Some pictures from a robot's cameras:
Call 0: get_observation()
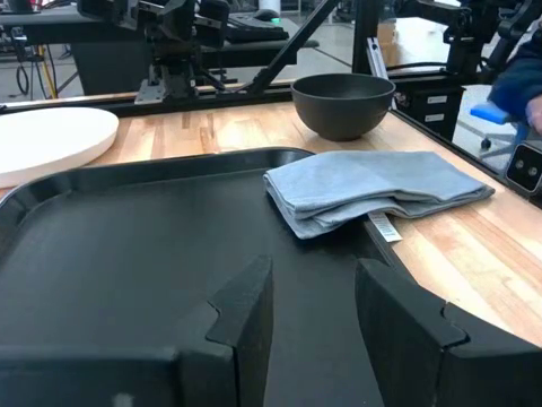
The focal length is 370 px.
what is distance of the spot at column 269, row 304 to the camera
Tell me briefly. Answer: 9 centimeters from the camera.
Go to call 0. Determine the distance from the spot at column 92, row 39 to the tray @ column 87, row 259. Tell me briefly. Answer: approx 82 centimeters
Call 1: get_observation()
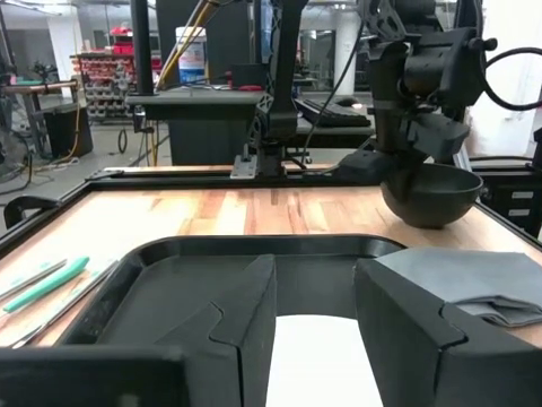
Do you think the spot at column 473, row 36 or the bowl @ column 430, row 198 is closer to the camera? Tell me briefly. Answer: The spot at column 473, row 36.
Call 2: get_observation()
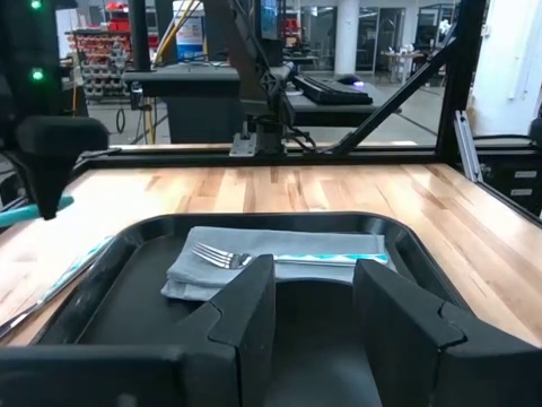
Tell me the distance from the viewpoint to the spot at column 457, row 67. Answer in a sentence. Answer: It's 68 centimeters away.
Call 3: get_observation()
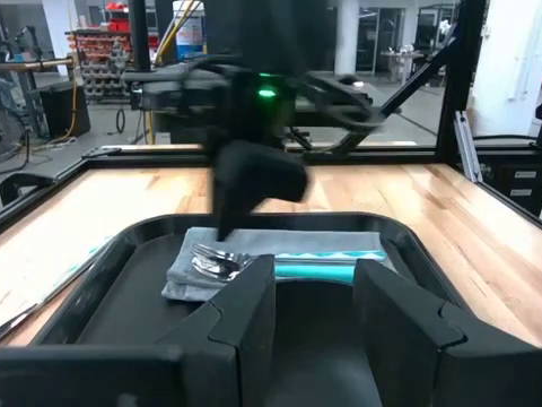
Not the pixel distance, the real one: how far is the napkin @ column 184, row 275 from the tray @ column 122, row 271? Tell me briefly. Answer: Straight line: 9 centimeters.
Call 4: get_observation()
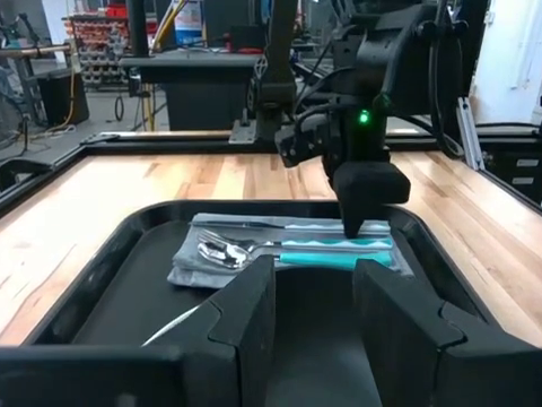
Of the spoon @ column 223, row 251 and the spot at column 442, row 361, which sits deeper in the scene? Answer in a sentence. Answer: That's the spoon @ column 223, row 251.
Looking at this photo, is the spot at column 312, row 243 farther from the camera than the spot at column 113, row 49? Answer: no
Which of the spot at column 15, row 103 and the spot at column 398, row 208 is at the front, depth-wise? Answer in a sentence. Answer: That's the spot at column 398, row 208.
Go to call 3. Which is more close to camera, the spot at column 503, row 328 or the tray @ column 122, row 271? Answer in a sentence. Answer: The spot at column 503, row 328 is nearer.
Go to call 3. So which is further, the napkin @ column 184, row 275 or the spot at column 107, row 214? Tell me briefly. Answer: Farther: the spot at column 107, row 214
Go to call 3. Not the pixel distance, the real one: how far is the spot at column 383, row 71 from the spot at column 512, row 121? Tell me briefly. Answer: About 156 centimeters, straight-line.
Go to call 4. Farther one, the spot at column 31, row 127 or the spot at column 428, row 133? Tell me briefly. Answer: Looks like the spot at column 31, row 127.
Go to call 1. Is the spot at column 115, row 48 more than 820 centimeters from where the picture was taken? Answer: no
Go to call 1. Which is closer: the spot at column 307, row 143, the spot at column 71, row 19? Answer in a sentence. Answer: I'd say the spot at column 307, row 143.
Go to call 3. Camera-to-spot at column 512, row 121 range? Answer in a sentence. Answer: It's roughly 348 centimeters from the lens.
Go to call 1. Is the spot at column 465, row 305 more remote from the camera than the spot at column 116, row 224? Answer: no
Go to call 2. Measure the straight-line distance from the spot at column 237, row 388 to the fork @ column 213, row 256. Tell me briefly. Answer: 36 centimeters or so.
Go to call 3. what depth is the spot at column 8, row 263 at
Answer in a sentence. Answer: The depth is 42 centimeters.
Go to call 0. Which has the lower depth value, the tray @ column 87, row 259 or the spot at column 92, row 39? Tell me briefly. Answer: The tray @ column 87, row 259, by the look of it.
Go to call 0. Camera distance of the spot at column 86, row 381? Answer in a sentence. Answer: It's about 4 centimeters away.
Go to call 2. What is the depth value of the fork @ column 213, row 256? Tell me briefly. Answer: Around 41 centimeters.
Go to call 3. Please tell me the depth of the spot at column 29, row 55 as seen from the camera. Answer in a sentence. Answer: The camera is 377 centimeters from the spot at column 29, row 55.
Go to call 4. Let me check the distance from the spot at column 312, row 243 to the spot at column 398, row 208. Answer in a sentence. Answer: The distance is about 13 centimeters.
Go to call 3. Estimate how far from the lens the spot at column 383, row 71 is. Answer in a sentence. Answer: It's about 438 centimeters away.
